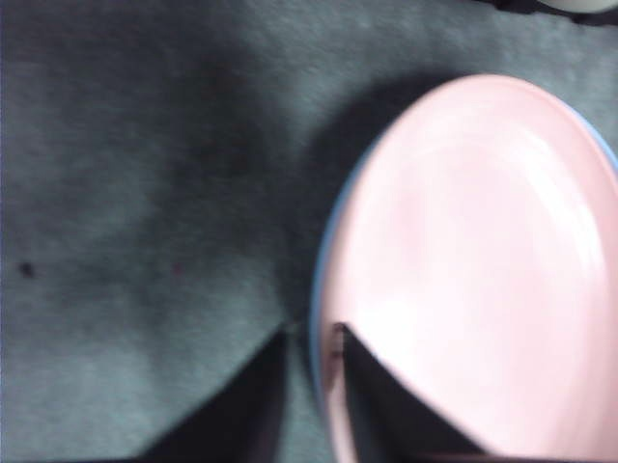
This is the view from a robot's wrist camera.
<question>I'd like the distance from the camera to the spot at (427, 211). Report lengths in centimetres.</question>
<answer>18 cm</answer>
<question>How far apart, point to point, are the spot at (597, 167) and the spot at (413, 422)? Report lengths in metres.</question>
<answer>0.19 m</answer>
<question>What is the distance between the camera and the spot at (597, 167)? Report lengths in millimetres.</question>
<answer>210 mm</answer>
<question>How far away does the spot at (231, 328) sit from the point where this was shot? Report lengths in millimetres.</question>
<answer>159 mm</answer>
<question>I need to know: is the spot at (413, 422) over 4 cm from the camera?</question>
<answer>Yes</answer>
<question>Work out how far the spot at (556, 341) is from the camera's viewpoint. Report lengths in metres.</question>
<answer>0.22 m</answer>
